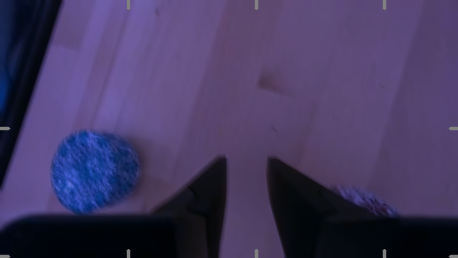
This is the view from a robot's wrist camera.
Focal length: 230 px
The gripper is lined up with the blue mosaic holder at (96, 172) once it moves 105 mm left and 31 mm down.
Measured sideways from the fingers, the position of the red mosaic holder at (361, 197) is 59 mm right.
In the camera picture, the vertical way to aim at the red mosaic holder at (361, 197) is down.
